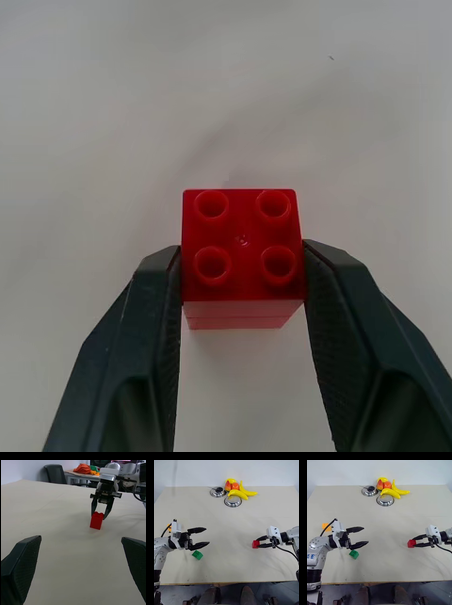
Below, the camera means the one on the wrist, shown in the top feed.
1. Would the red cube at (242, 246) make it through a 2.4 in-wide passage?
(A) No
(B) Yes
B
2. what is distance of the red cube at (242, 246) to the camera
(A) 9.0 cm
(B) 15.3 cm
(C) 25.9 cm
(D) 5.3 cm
A
